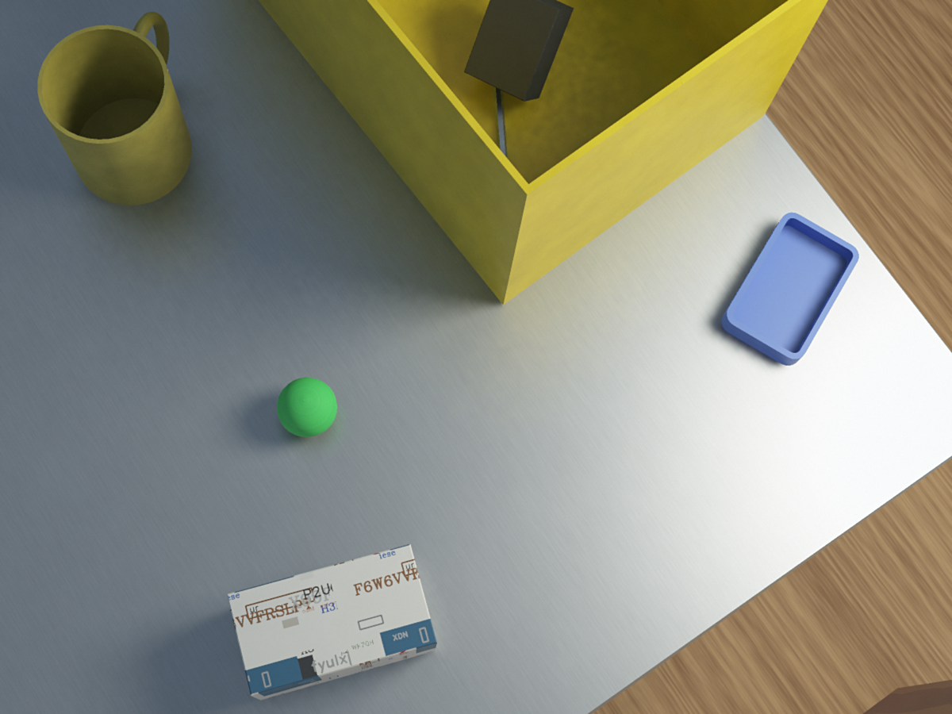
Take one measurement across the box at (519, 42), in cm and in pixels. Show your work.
True size ~ 6.0 cm
Opposite edges: (480, 27), (554, 56)
Size in the image = sqrt((554 - 480)**2 + (56 - 27)**2) = 79 px
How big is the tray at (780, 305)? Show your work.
True size ~ 10.8 cm
Opposite edges: (755, 349), (825, 229)
Size in the image = sqrt((825 - 755)**2 + (349 - 229)**2) = 139 px
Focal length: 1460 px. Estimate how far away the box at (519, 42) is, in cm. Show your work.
Distance = focal length * true size / size in the image = 1460 * 6.0 / 79 = 110.9 cm
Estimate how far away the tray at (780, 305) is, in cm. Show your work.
Distance = focal length * true size / size in the image = 1460 * 10.8 / 139 = 113.4 cm
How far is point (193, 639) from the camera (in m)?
1.015
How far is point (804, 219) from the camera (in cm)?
110.2
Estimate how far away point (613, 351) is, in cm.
108.6
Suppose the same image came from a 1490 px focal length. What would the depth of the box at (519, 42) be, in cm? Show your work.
Distance = focal length * true size / size in the image = 1490 * 6.0 / 79 = 113.2 cm
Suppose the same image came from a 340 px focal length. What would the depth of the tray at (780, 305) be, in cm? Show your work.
Distance = focal length * true size / size in the image = 340 * 10.8 / 139 = 26.4 cm
